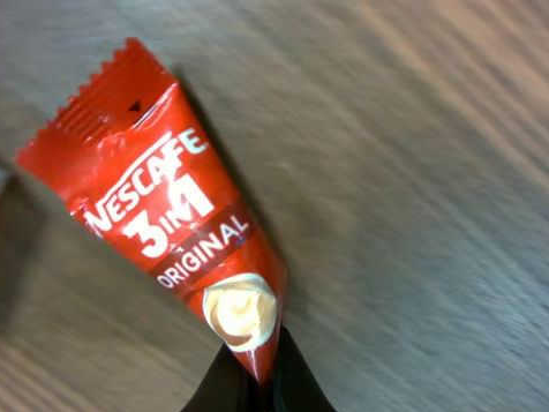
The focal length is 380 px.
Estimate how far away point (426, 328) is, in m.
0.095
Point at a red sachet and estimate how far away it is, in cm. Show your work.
Pixel: (121, 155)
Endpoints: (73, 97), (283, 303)
Size in the image = √((283 - 73)² + (303 - 97)²) = 294 px
Actual size ≈ 5.9 cm
Distance from the camera = focal length × actual size / size in the image = 380 × 5.9 / 294 = 7.6 cm
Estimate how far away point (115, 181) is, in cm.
7.3
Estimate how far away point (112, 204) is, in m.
0.074
